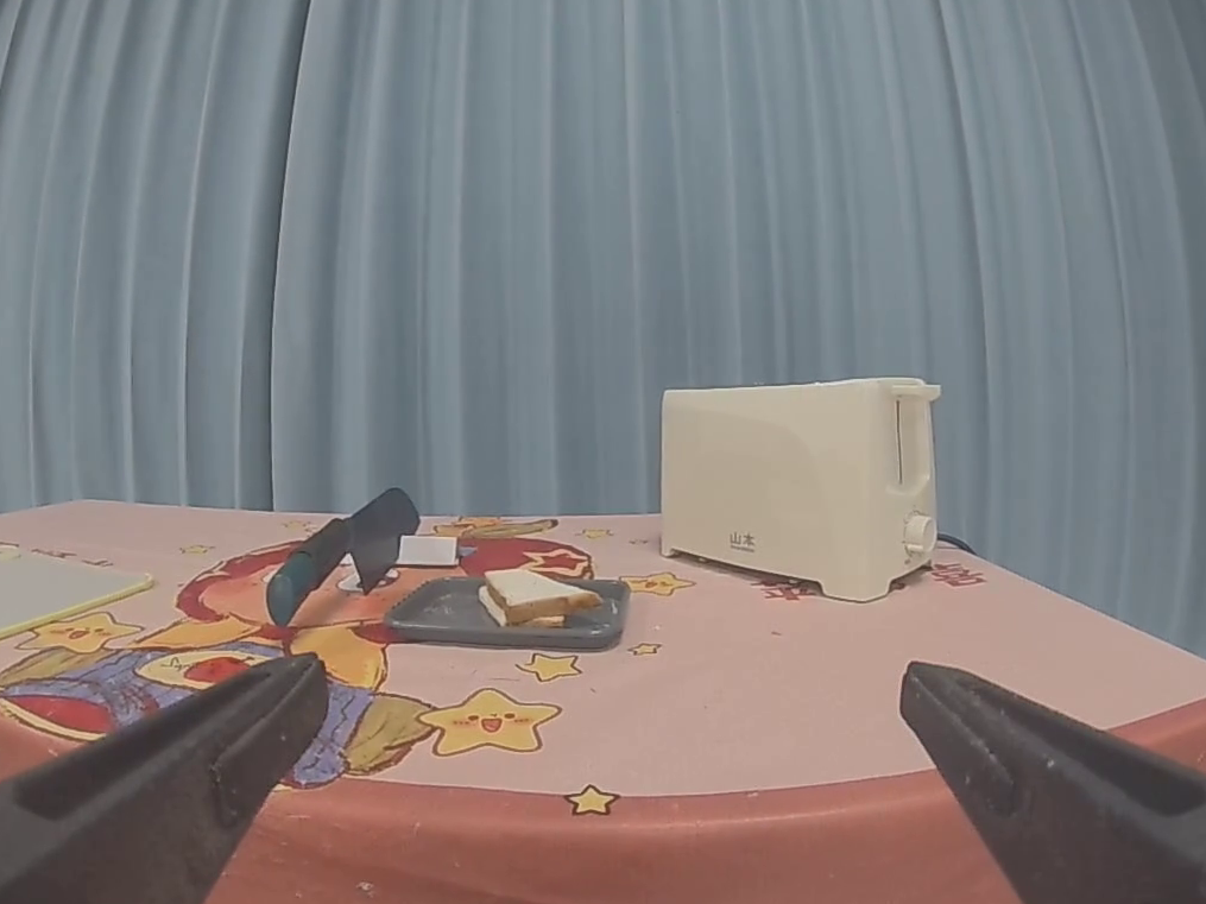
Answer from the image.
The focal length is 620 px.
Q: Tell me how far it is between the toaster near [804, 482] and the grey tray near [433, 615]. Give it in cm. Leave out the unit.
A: 28.3
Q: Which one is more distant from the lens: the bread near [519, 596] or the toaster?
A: toaster
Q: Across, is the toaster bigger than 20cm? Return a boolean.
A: False
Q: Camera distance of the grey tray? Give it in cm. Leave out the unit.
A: 39.2
